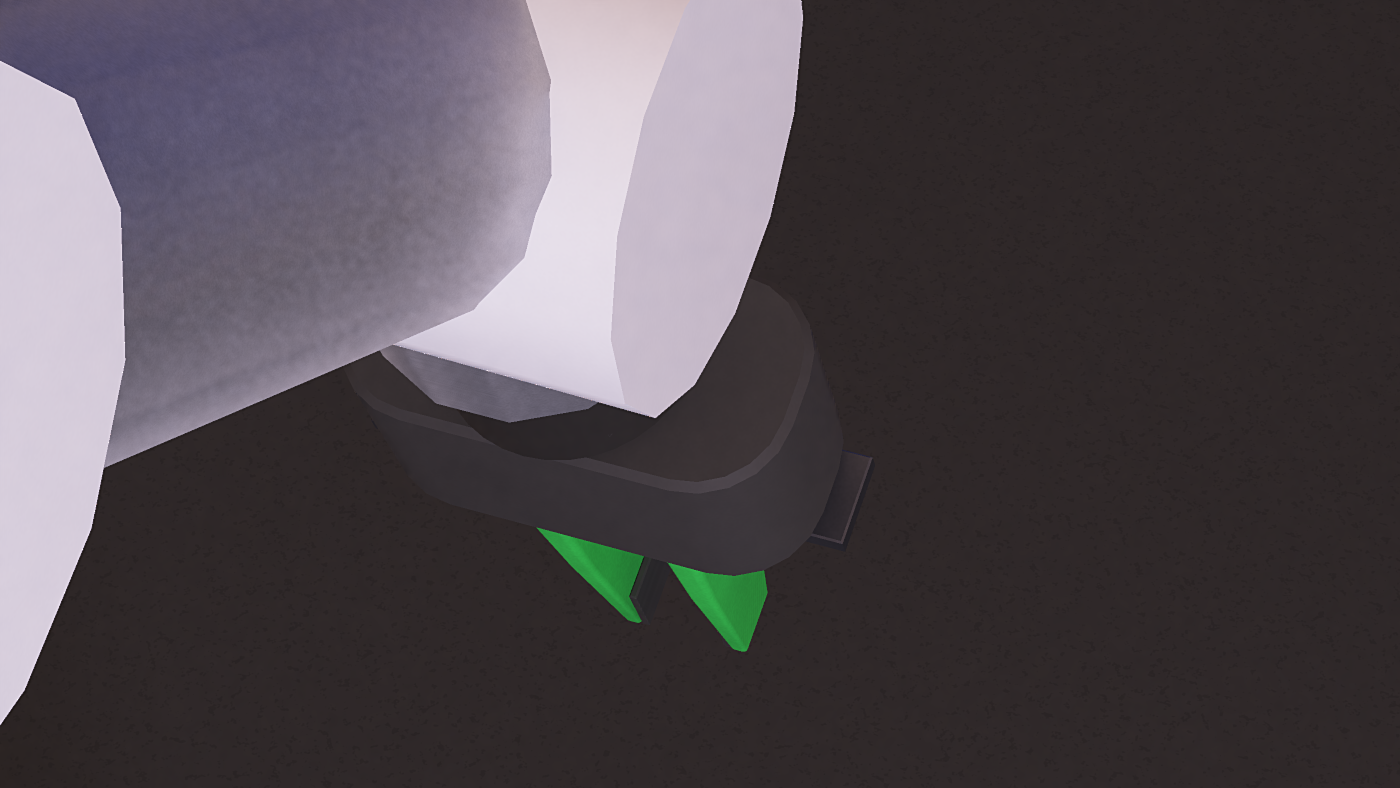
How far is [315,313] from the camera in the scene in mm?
549

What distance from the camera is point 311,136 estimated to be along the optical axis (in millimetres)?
537

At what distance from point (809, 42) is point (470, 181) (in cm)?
80.0

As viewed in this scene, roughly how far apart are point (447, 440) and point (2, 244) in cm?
39.6

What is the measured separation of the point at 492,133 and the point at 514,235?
0.029m

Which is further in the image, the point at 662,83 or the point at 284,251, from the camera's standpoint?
the point at 662,83

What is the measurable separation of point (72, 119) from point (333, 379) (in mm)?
844

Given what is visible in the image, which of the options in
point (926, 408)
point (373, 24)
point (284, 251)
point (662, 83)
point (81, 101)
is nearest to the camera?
point (81, 101)

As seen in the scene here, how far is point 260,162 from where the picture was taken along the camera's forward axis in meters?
0.518

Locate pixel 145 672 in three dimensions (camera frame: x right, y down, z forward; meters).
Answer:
(-0.187, 0.094, 1.155)

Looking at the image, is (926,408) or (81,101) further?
(926,408)

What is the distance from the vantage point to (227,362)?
52.2 centimetres

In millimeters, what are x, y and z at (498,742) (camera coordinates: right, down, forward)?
(-66, 115, 1131)

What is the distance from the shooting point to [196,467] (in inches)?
48.12

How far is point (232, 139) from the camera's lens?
514mm

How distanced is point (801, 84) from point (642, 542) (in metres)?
0.575

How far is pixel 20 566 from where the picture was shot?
1.407 ft

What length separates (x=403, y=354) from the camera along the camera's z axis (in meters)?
0.727

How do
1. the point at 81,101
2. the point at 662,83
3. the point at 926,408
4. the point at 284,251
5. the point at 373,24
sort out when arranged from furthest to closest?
the point at 926,408
the point at 662,83
the point at 373,24
the point at 284,251
the point at 81,101

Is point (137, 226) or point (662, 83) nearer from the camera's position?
point (137, 226)

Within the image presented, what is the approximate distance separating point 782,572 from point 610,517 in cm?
37.9

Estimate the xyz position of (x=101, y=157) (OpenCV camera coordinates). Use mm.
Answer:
(-83, -33, 477)

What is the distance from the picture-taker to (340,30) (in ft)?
1.851
